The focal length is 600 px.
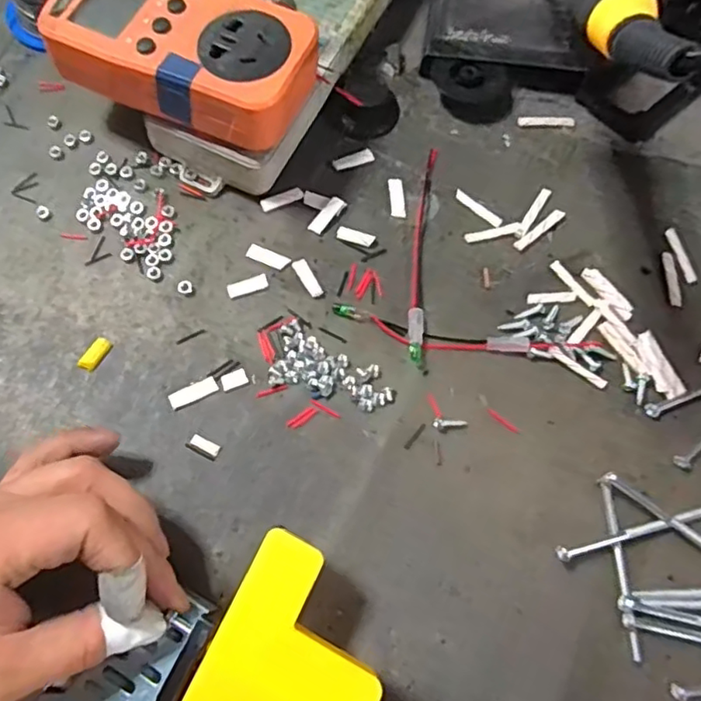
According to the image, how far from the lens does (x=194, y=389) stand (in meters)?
0.28

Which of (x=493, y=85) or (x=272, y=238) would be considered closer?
(x=272, y=238)

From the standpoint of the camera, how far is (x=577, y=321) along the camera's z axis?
0.32m

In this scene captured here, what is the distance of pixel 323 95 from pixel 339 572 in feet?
0.80

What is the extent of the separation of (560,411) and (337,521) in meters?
0.12

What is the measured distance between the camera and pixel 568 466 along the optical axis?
290 millimetres

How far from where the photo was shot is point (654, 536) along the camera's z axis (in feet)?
0.92

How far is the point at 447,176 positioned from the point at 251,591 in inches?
9.30

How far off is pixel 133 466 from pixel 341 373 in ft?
0.35

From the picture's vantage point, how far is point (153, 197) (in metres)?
0.31

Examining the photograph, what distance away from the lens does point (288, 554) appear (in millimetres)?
219

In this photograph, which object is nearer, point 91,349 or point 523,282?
point 91,349

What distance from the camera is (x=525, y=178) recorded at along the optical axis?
34.4 centimetres

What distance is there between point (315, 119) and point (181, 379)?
0.549 ft

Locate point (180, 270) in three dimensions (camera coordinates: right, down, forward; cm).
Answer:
(-8.8, -4.1, 29.9)

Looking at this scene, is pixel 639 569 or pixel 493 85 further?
pixel 493 85

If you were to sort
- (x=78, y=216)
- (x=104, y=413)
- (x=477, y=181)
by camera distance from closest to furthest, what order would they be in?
(x=104, y=413)
(x=78, y=216)
(x=477, y=181)

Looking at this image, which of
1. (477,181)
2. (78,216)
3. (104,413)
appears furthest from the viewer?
(477,181)

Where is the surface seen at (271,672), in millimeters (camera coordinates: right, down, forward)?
(-29, 112, 207)

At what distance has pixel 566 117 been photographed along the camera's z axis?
36.5 centimetres

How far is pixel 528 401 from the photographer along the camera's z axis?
29.8cm

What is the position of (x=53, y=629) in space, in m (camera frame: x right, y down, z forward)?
(-0.101, 0.095, 0.189)

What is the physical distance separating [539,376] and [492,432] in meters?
0.04
